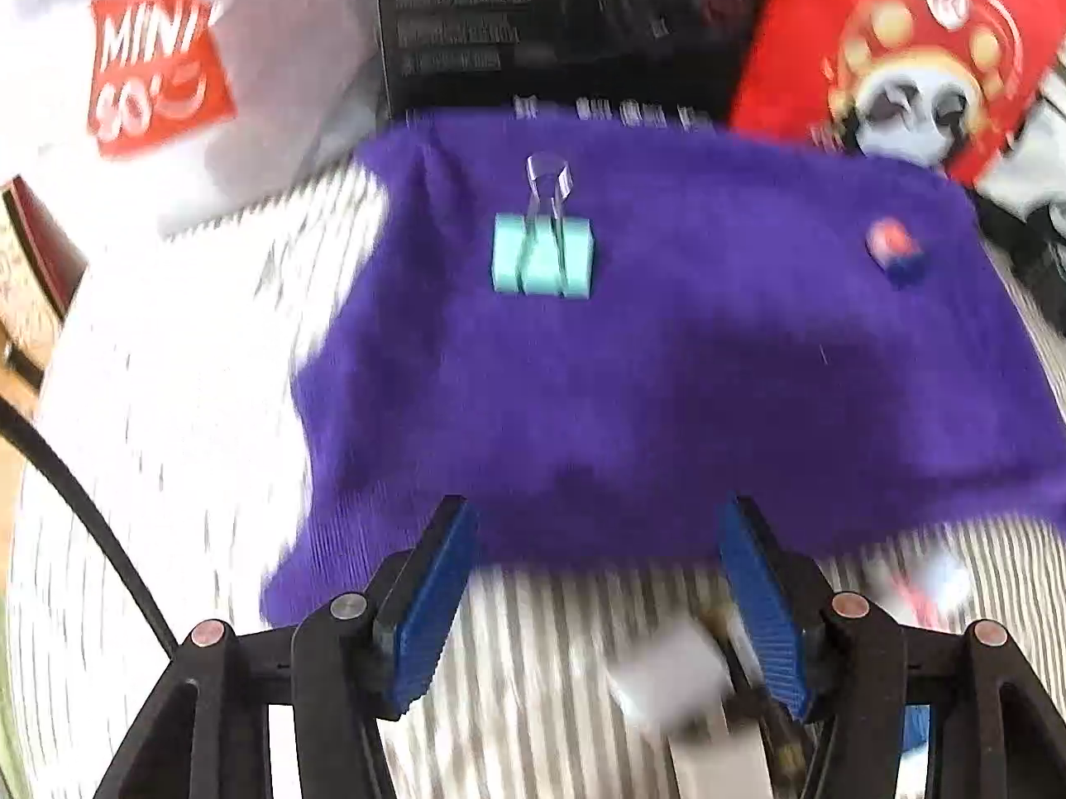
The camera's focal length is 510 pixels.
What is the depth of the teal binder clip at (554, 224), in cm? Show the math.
Physical size ≈ 4.1 cm
Edge pixels: (495, 220), (591, 227)
Size in the image = √((591 - 495)² + (227 - 220)²) = 96 px
Distance from the camera = focal length × physical size / size in the image = 510 × 4.1 / 96 = 21.8 cm
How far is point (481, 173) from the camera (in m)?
0.231
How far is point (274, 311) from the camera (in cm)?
20.2
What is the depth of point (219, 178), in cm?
19.3
